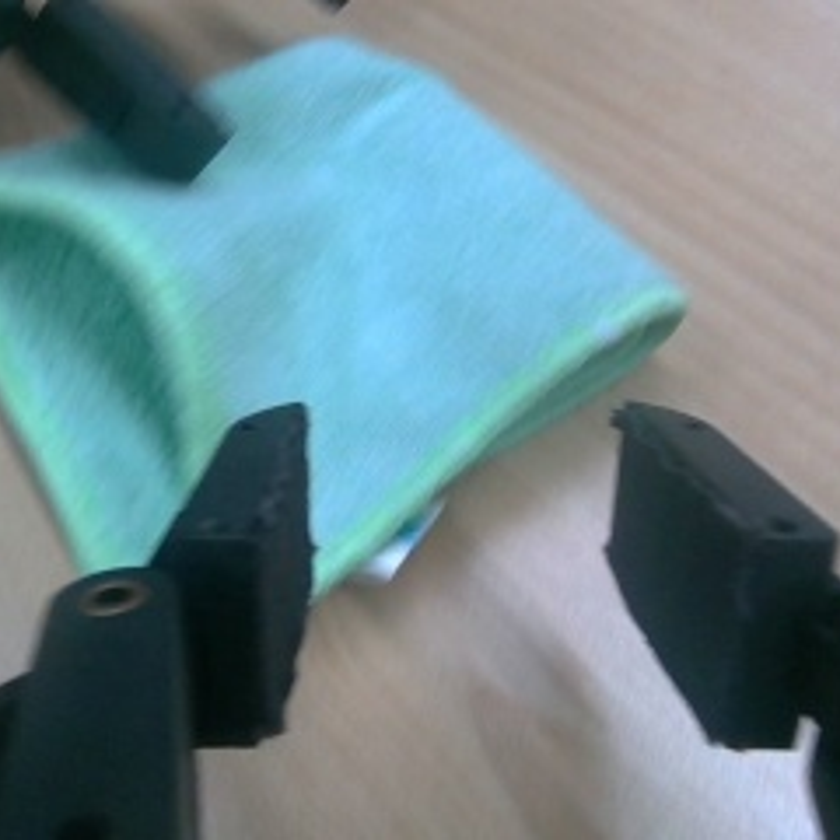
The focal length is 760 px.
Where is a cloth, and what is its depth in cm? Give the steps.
Pixel: (327, 316)
Endpoints: (11, 424), (599, 218)
Apparent span = √((599 - 11)² + (424 - 218)²) = 623 px
Actual span ≈ 13.7 cm
Distance from the camera = focal length × actual span / apparent span = 760 × 13.7 / 623 = 16.7 cm
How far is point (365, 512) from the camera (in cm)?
12.6
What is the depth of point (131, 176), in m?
0.172
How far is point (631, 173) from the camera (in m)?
0.201
